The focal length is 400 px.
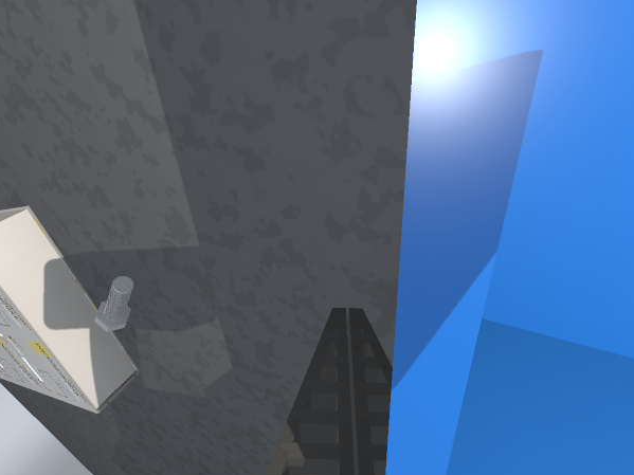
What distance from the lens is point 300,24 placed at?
0.10 m

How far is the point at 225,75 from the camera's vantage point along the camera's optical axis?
0.12 m

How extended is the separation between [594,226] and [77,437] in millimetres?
559

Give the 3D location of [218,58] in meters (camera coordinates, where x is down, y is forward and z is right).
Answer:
(-0.052, 0.115, -0.028)

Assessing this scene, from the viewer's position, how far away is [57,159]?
7.07 inches

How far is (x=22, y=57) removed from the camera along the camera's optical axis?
15.4cm

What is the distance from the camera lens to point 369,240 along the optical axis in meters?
0.12

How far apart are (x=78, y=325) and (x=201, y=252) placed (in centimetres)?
12.5

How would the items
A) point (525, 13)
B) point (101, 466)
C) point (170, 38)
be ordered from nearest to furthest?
point (525, 13)
point (170, 38)
point (101, 466)

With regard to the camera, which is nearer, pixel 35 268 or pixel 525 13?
pixel 525 13

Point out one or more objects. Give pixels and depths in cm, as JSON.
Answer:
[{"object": "book", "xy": [42, 317], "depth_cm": 22.2}, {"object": "bolt", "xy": [115, 305], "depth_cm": 20.4}]

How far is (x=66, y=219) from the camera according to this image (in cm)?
20.5

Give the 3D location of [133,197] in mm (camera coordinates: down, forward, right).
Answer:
(-17, 169, -77)

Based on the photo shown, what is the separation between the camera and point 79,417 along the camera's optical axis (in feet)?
1.35

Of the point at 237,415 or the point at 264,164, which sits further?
the point at 237,415

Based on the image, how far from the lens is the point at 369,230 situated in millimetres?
123

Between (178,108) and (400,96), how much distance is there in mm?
75

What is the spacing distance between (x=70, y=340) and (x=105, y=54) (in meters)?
0.17
